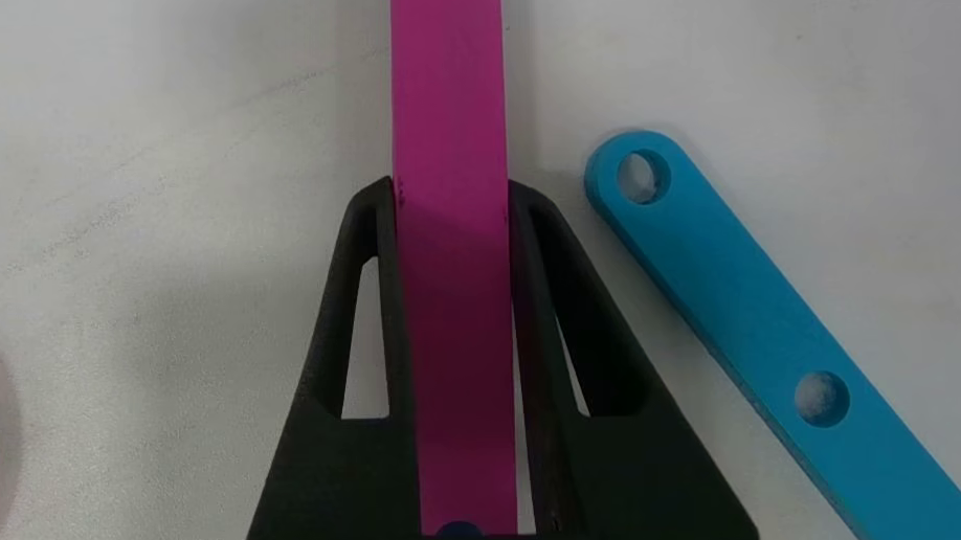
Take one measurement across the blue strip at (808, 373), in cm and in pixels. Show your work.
Physical size ≈ 1.7 cm
Endpoints: (760, 413), (840, 347)
Size in the image = sqrt((840 - 760)^2 + (413 - 347)^2) = 104 px
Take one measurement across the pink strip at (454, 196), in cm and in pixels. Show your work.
Physical size ≈ 1.7 cm
Endpoints: (396, 199), (506, 195)
Size in the image = sqrt((506 - 396)^2 + (199 - 195)^2) = 110 px
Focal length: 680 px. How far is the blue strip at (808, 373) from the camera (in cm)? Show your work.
Depth = focal length * physical size / size in the image = 680 * 1.7 / 104 = 11.1 cm
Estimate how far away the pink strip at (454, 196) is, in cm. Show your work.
Depth = focal length * physical size / size in the image = 680 * 1.7 / 110 = 10.5 cm
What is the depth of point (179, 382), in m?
0.113
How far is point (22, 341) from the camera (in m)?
0.113
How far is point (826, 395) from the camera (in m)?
0.112
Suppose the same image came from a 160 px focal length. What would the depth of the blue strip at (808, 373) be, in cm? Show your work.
Depth = focal length * physical size / size in the image = 160 * 1.7 / 104 = 2.6 cm
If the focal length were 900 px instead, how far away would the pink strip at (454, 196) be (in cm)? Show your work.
Depth = focal length * physical size / size in the image = 900 * 1.7 / 110 = 13.9 cm
